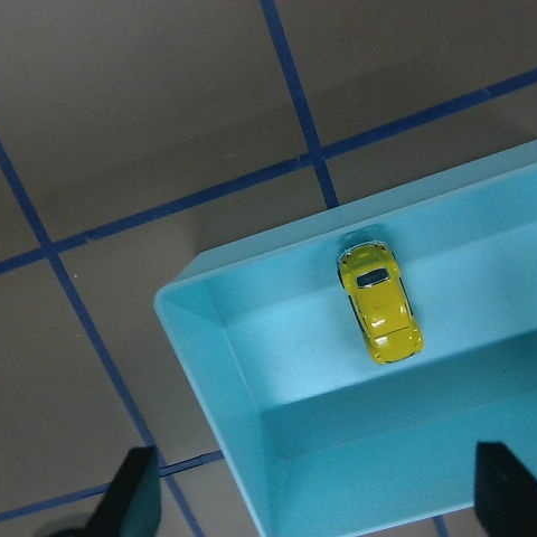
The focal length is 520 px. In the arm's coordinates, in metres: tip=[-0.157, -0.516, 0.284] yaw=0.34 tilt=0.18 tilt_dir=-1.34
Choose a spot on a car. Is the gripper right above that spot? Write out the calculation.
Car: at (368, 271)
Going straight down, the gripper lands at: (296, 247)
Offset right in the picture ≈ 0.056 m
Offset up in the picture ≈ -0.013 m
Picture right, in the arm's axes = (cos(yaw), sin(yaw)) = (cos(0.34), sin(0.34)) = (0.943, 0.333)
Picture up, in the arm's axes = (-sin(yaw), cos(yaw)) = (-0.333, 0.943)
Move = offset right · picture right + offset up · picture up = 0.056 · (0.943, 0.333) + (-0.013) · (-0.333, 0.943) = (0.057, 0.006) m
Goal = tip + move = (-0.157, -0.516) + (0.057, 0.006) = (-0.100, -0.510) m
Length of the move = √(0.057² + 0.006²) = 0.057 m
Lined up (within 0.02 m)? 0.057 ≥ 0.02, so no
